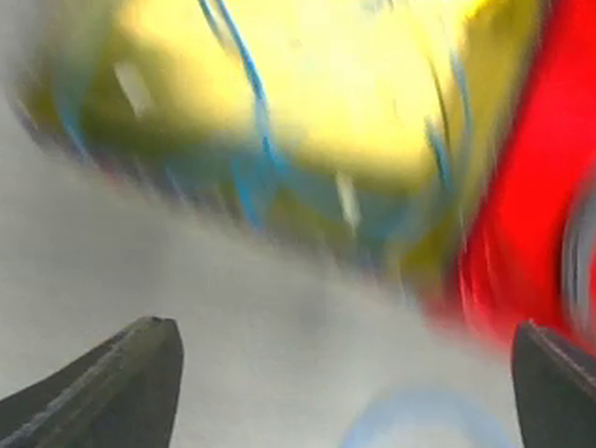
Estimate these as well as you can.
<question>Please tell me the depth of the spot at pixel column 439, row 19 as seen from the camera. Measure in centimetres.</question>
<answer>33.9 centimetres</answer>
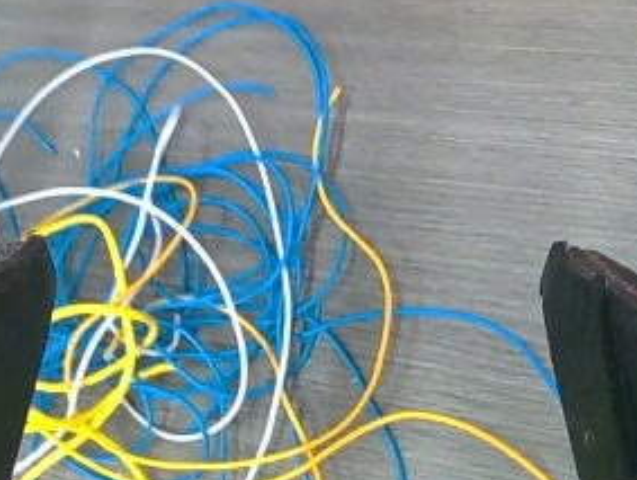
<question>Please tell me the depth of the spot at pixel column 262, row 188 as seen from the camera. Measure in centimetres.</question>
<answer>32.3 centimetres</answer>
